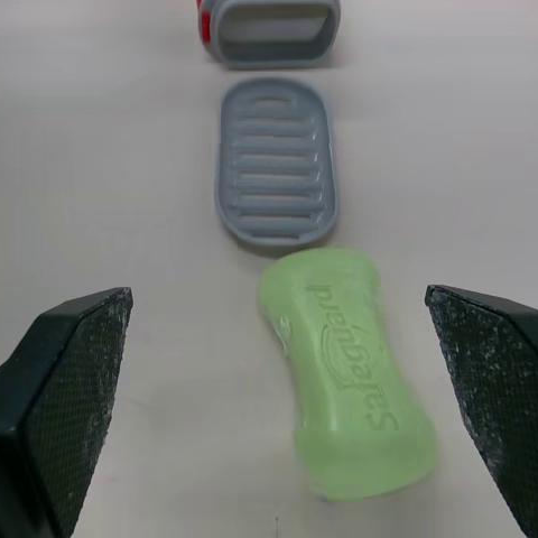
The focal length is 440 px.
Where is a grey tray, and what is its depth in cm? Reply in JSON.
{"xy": [276, 184], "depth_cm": 20.3}
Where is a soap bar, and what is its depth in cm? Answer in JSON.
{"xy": [365, 439], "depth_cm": 13.1}
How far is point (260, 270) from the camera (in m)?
0.182
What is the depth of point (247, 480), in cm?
14.2
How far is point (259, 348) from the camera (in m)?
0.165
